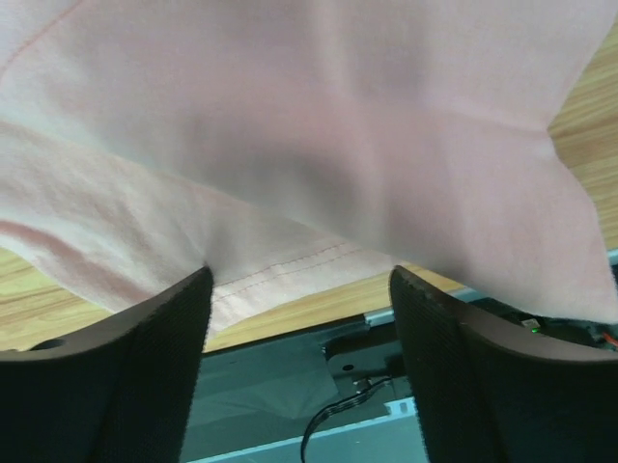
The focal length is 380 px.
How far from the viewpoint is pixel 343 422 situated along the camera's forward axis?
0.838ft

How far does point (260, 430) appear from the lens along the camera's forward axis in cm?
24.6

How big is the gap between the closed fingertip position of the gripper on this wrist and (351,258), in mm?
22

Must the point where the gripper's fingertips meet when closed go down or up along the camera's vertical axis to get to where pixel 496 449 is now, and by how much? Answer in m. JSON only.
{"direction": "down", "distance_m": 0.023}

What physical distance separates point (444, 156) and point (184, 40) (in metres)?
0.086

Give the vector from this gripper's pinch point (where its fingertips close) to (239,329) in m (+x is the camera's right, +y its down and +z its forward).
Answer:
(-0.030, 0.027, 0.029)

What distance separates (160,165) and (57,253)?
0.056 meters

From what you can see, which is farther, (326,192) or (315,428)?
(315,428)

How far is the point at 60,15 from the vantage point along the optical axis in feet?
0.284

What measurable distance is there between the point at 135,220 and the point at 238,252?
1.51 inches

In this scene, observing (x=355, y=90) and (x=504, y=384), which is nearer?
(x=504, y=384)

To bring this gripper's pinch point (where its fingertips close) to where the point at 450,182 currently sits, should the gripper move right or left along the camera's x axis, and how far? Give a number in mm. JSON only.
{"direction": "right", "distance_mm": 50}

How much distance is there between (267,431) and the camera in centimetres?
24.9

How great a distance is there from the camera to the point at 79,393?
0.203ft

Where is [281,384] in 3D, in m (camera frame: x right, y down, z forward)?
(-0.013, 0.088, 0.213)

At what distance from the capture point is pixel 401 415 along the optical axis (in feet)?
0.858

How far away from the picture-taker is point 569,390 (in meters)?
0.051

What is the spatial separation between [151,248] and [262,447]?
7.76 inches

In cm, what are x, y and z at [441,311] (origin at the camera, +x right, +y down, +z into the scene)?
(3.6, 2.1, 9.8)

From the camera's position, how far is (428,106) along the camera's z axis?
0.114m

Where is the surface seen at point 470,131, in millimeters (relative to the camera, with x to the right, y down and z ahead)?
(54, -32, 121)

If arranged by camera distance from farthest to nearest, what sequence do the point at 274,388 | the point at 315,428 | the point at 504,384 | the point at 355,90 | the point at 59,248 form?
the point at 315,428, the point at 274,388, the point at 59,248, the point at 355,90, the point at 504,384

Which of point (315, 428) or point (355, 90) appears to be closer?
point (355, 90)

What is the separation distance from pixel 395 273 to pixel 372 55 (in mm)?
83

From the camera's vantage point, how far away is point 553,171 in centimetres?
12.7

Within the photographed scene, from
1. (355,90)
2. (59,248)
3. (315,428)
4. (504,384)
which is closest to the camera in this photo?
(504,384)
